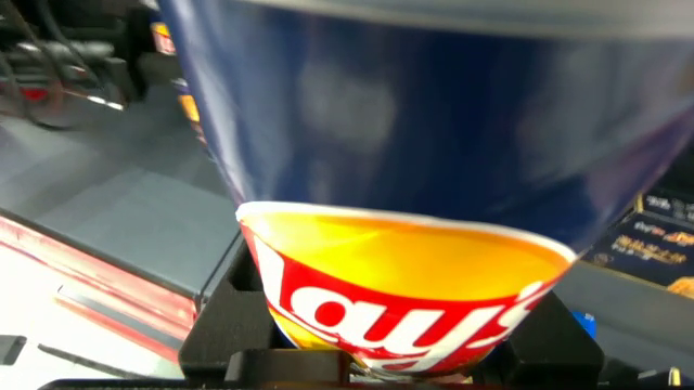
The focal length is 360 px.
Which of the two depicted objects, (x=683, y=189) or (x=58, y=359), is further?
(x=58, y=359)

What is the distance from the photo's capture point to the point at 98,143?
506mm

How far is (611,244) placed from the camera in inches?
13.67

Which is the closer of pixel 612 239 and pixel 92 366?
pixel 612 239

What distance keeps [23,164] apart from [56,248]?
18.2cm

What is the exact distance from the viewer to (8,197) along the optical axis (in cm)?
46.1

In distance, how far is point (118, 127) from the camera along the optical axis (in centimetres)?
52.1

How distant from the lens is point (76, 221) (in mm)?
430

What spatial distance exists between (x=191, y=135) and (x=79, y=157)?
161 millimetres

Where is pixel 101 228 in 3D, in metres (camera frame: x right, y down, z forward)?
(-0.294, 0.037, 0.423)

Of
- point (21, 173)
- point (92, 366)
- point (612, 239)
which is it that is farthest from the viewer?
point (92, 366)

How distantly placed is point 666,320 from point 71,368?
1.211 m

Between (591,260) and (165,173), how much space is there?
52.1 cm

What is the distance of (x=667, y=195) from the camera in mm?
315

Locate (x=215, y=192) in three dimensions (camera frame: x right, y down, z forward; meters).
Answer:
(-0.162, -0.006, 0.441)

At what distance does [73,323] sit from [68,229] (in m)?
0.728

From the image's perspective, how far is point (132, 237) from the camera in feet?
1.354

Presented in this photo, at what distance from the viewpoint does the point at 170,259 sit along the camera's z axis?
395 mm

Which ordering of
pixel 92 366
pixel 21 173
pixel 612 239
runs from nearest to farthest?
pixel 612 239 < pixel 21 173 < pixel 92 366

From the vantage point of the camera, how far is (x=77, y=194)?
1.493ft

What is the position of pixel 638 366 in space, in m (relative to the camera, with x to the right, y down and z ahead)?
(0.271, 0.156, 0.321)

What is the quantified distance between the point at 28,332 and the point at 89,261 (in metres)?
0.823

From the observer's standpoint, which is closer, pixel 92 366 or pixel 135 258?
pixel 135 258
